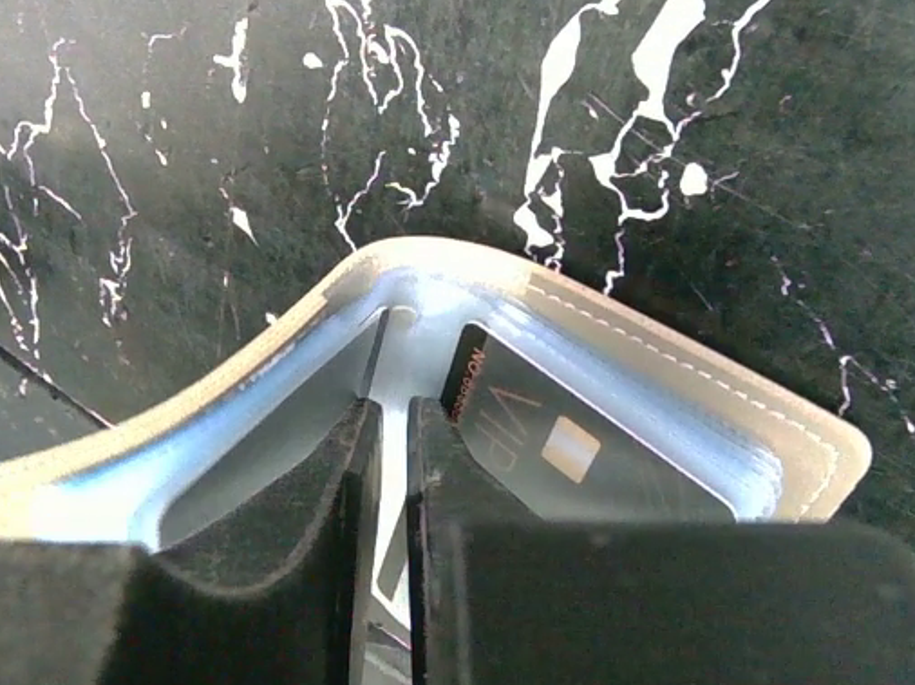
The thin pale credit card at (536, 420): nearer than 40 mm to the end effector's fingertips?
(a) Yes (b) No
a
